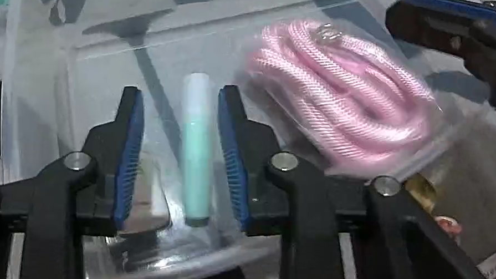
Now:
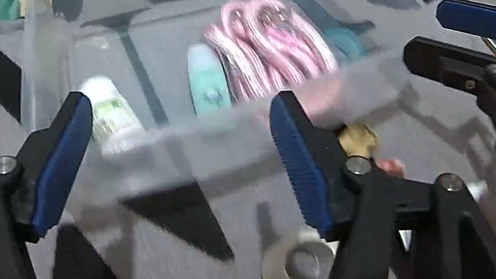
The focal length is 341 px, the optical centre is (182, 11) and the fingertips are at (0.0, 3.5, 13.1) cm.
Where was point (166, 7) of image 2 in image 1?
[193, 10]
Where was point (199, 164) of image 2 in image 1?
[241, 243]
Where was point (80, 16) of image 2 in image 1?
[83, 12]
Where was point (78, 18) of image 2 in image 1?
[80, 17]
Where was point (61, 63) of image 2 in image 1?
[58, 86]
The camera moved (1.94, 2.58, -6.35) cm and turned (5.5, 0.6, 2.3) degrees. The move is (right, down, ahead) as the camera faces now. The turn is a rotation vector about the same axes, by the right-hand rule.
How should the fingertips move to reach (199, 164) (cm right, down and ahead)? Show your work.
Match in image 1: (241, 243)
Lens distortion: too large to triangulate
Depth by eye ≈ 16.9 cm
Right of the camera ≈ 0.9 cm
Down from the camera ≈ 8.1 cm
From the fingertips = (right, down, depth) − fingertips = (0.9, 8.1, 16.9) − (0.0, 3.5, 13.1) = (0.9, 4.6, 3.8) cm
Would closing now pinch that exact spot? no
